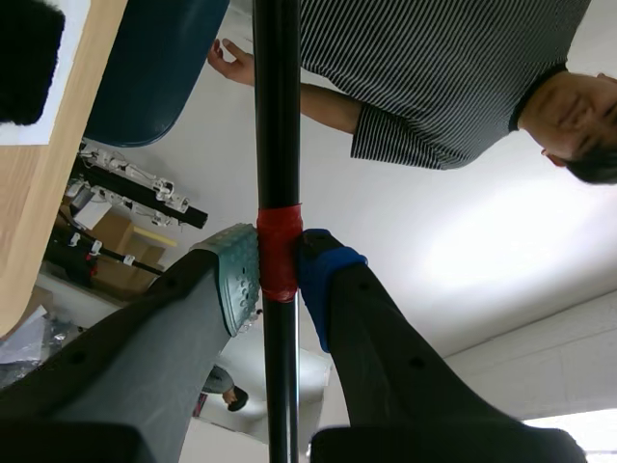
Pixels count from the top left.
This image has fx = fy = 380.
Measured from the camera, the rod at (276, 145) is 11.0 cm away.
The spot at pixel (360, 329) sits 7.8 cm from the camera.
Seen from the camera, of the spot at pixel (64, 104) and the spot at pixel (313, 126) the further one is the spot at pixel (313, 126).
